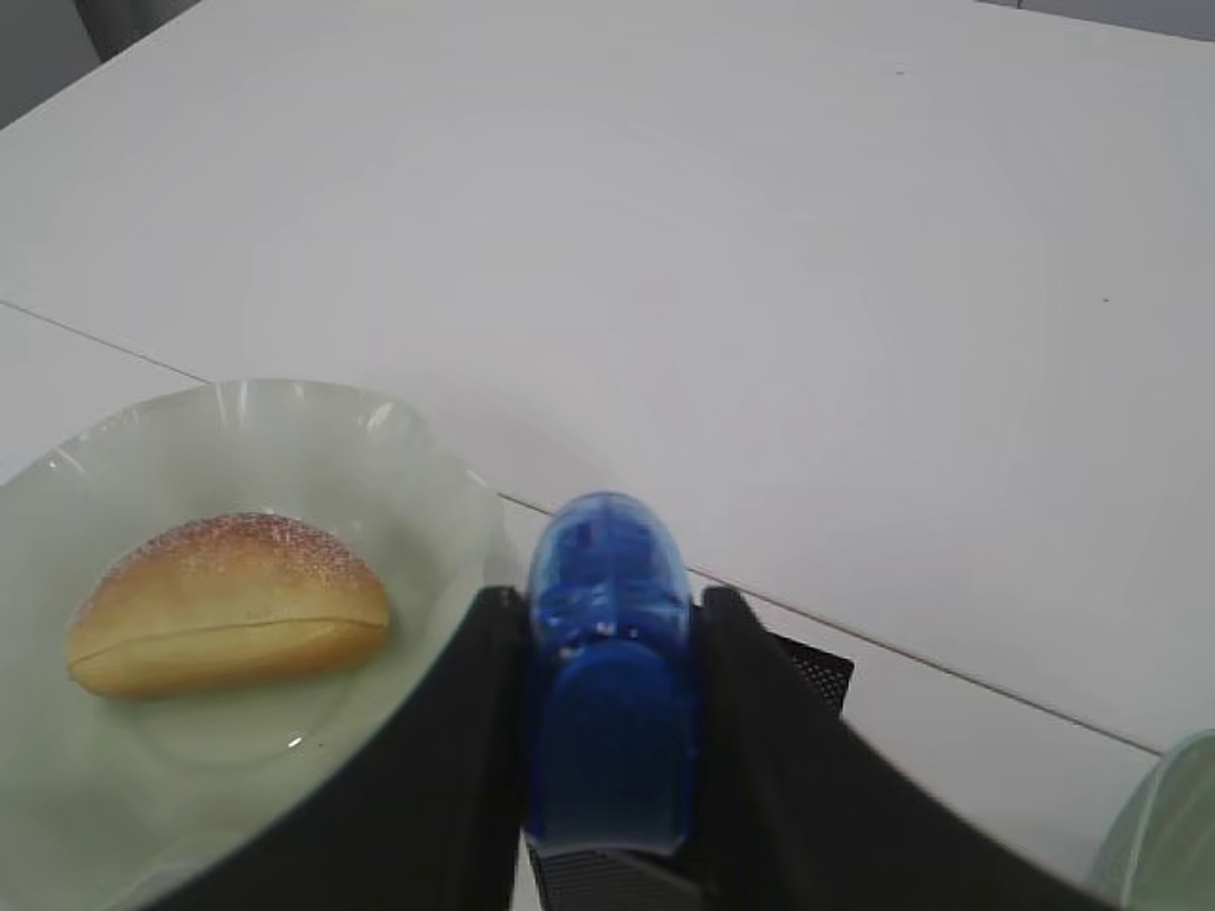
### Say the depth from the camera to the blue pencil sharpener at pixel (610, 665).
Somewhere near 9.4 centimetres.

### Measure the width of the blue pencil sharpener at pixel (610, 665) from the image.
1.7 centimetres

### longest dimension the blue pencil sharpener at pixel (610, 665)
around 4.1 centimetres

